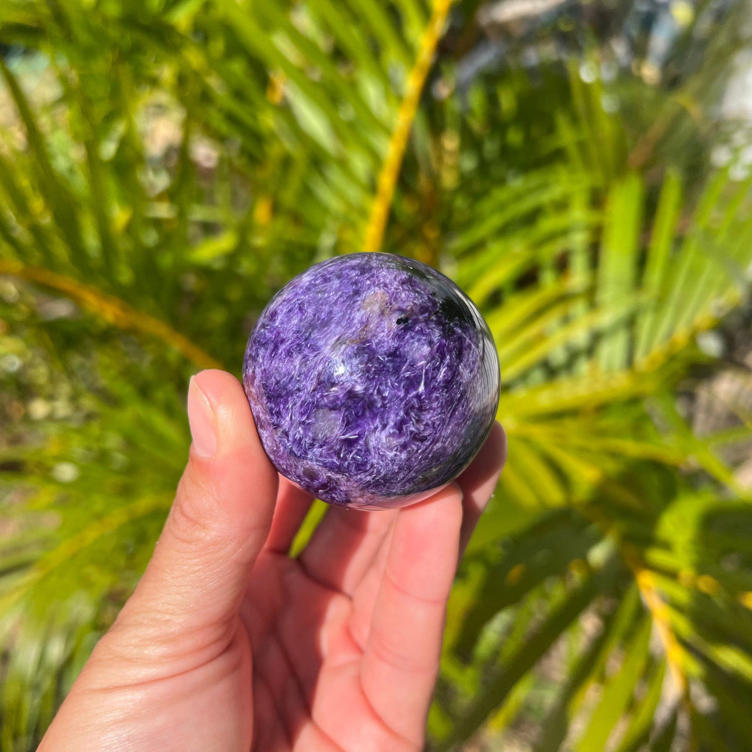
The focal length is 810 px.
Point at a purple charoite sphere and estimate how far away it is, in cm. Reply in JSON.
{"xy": [371, 380], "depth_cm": 16.3}
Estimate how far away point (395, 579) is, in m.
0.213
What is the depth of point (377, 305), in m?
0.167
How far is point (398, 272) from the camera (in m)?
0.174
